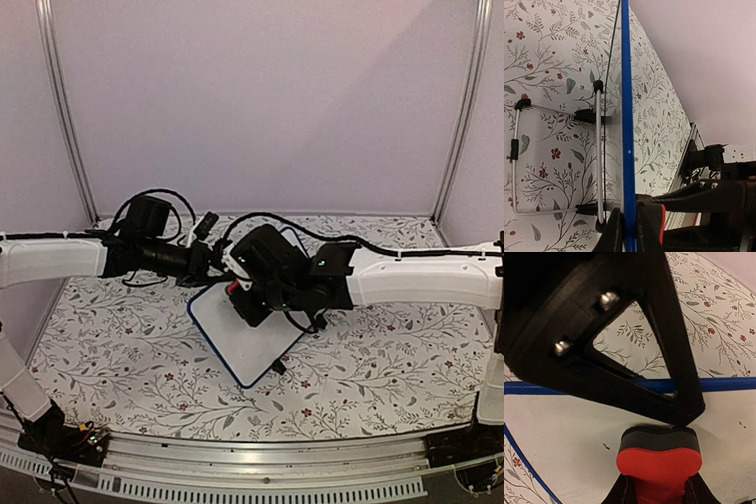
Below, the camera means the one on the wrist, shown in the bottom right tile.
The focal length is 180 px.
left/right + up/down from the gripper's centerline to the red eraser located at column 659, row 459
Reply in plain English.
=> For a straight-on approach to the red eraser located at column 659, row 459, shift the end effector 0.0 inches left and 1.1 inches up.
